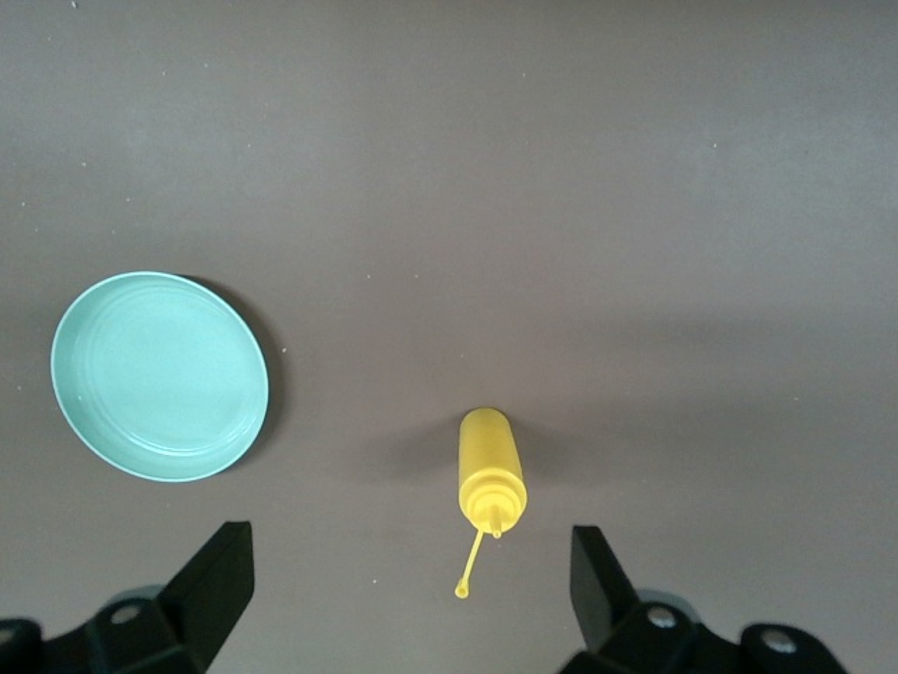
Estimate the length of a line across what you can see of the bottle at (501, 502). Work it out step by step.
Real span ≈ 4.8 cm
Edge pixels: (459, 502), (527, 503)
Apparent span = √((527 - 459)² + (503 - 502)²) = 68 px
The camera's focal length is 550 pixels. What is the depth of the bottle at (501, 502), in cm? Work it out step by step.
Depth = focal length × real span / apparent span = 550 × 4.8 / 68 = 38.8 cm
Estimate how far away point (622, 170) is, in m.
0.461
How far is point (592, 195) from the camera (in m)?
0.466
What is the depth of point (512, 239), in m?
0.476
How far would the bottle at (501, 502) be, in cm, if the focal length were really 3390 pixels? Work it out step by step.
Depth = focal length × real span / apparent span = 3390 × 4.8 / 68 = 239.3 cm
